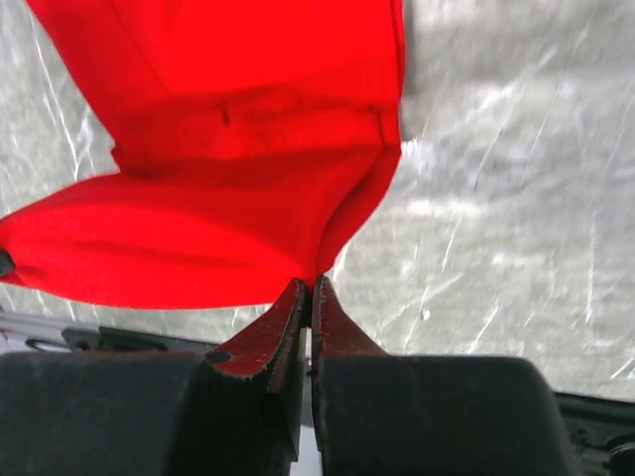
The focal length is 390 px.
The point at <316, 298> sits 117 mm from the camera.
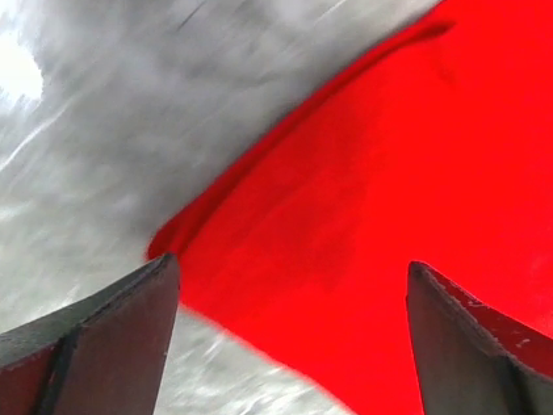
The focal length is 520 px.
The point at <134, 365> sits 116 mm from the camera.
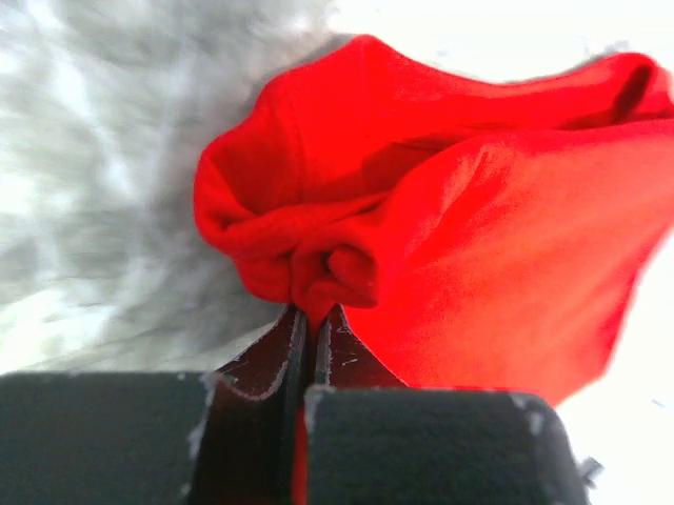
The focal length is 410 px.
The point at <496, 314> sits 205 mm from the camera.
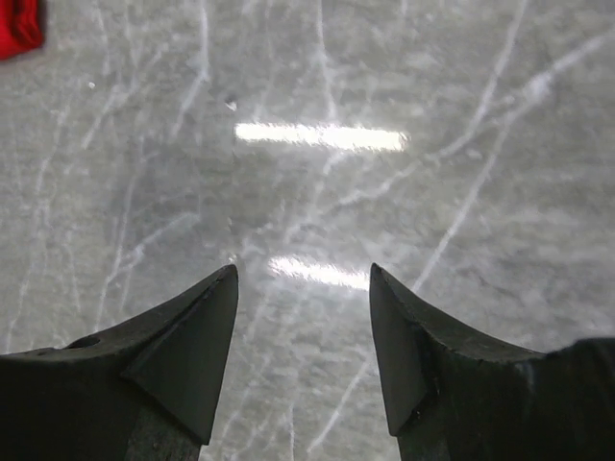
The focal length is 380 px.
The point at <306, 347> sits 335 mm from the camera.
